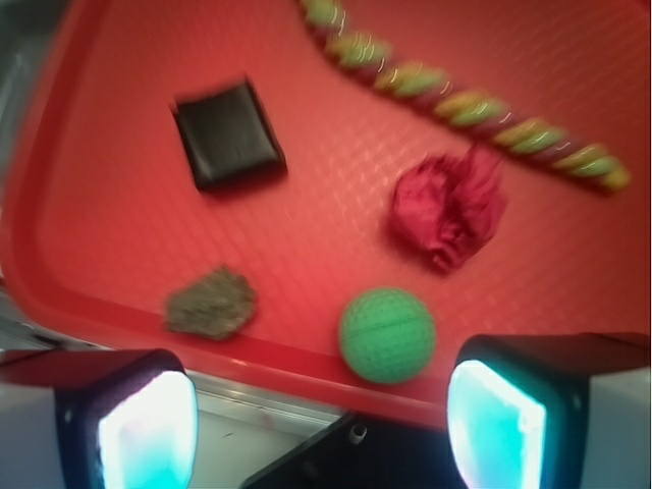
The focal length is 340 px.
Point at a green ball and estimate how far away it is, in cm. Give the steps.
Location: (387, 334)
Endpoints: (339, 336), (435, 336)
Size in the image = 435 - 339 = 96 px
Actual size ~ 4.1 cm
Depth = focal length * actual size / size in the image = 340 * 4.1 / 96 = 14.5 cm
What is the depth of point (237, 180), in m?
0.155
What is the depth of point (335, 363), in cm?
16.3
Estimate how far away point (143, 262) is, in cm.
17.2
